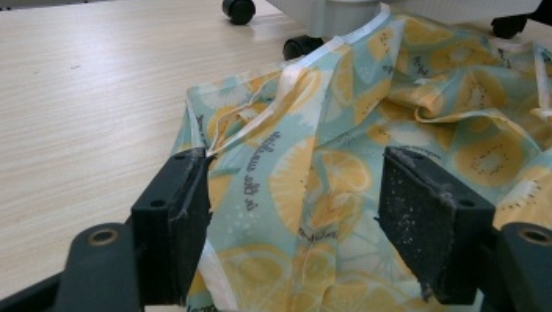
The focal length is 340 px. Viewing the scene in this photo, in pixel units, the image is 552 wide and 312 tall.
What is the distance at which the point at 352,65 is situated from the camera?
0.208m

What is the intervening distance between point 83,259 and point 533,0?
50.5 centimetres

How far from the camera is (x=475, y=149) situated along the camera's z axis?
0.229 meters

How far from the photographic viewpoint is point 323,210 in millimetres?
188

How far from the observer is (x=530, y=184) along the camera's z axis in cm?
14.2

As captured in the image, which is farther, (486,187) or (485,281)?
(486,187)

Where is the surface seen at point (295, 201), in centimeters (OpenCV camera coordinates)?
(0.7, 1.6, 12.2)

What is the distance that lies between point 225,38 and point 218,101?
0.179 meters

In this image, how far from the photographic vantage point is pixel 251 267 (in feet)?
0.372

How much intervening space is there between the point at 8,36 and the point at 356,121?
37.3cm

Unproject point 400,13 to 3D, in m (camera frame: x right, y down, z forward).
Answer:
(0.098, -0.112, 0.266)

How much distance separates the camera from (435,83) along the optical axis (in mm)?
267

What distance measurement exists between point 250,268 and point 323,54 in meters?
0.116

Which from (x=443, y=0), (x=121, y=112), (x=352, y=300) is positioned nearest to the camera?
(x=352, y=300)

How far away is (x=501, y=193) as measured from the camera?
0.675ft

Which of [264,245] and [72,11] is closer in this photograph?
[264,245]

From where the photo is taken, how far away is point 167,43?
0.365 metres

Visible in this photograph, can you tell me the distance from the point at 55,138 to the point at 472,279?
0.822 feet

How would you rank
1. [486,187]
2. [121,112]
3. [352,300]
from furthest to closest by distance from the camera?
[121,112] → [486,187] → [352,300]

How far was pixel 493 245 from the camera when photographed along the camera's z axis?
2.87 inches

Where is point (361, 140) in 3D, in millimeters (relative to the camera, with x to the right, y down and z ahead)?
(63, -12, 253)

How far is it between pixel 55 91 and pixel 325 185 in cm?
23.5

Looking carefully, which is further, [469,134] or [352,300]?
[469,134]
